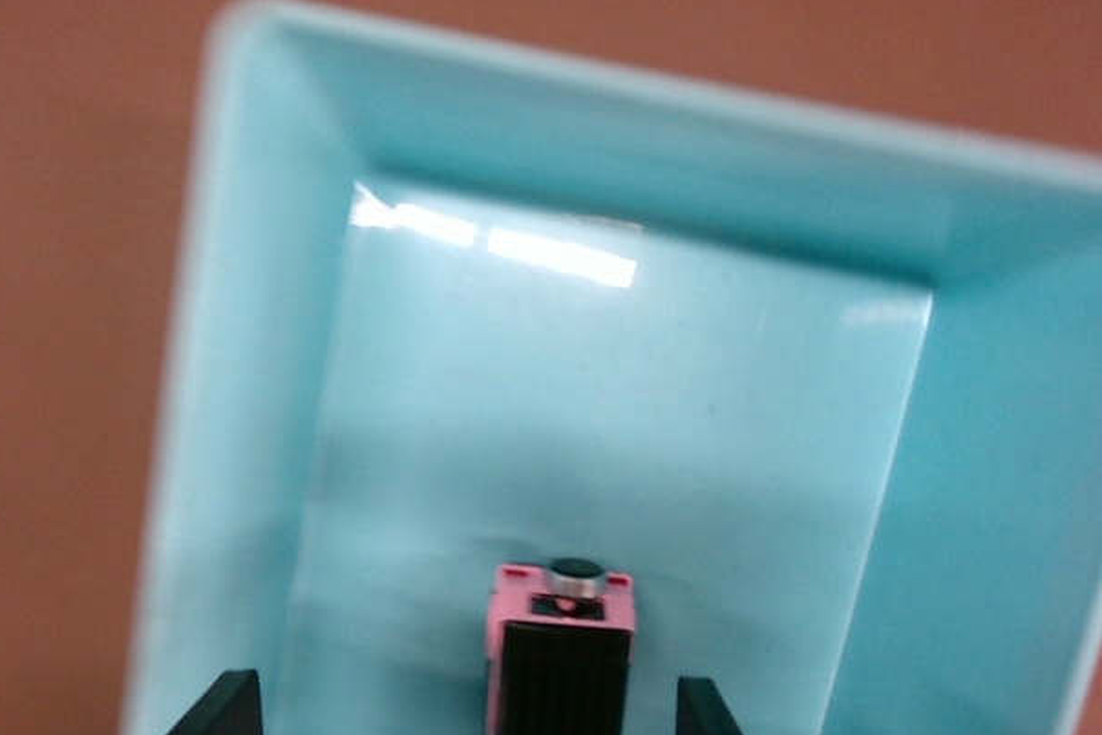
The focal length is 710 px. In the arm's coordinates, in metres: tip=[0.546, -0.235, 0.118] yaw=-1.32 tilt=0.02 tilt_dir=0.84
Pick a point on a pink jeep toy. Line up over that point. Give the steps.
Pink jeep toy: pixel (560, 724)
Where the gripper would land: (493, 575)
Offset right in the picture ≈ 0.023 m
Offset up in the picture ≈ -0.041 m
Picture right, in the arm's axes = (cos(yaw), sin(yaw)) = (cos(-1.32), sin(-1.32)) = (0.248, -0.969)
Picture up, in the arm's axes = (-sin(yaw), cos(yaw)) = (0.969, 0.248)
Move = offset right × picture right + offset up × picture up = 0.023 × (0.248, -0.969) + (-0.041) × (0.969, 0.248) = (-0.034, -0.032) m
New position = tip + move = (0.546, -0.235) + (-0.034, -0.032) = (0.512, -0.267) m
Distance to move = √((-0.034)² + (-0.032)²) = 0.047 m
Lined up to begin with (within 0.02 m)? 0.047 ≥ 0.02, so no
